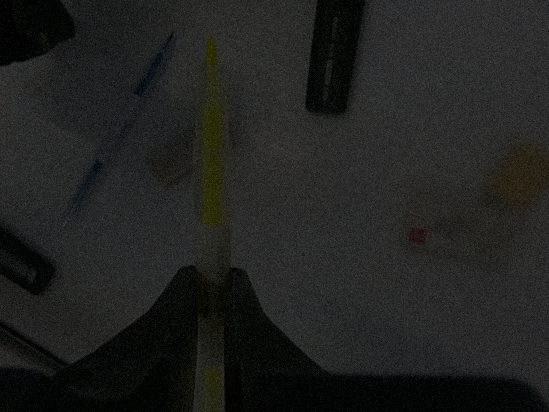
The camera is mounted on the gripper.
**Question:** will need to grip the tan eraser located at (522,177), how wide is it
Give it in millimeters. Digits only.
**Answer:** 24

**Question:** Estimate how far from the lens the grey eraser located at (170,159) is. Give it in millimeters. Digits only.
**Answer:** 319

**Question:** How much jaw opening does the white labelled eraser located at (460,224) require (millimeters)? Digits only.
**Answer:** 32

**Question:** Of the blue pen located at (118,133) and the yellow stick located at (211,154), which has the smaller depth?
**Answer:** yellow stick

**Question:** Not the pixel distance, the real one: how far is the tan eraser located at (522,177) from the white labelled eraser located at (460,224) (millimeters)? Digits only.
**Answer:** 42

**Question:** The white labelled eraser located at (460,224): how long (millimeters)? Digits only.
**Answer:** 54

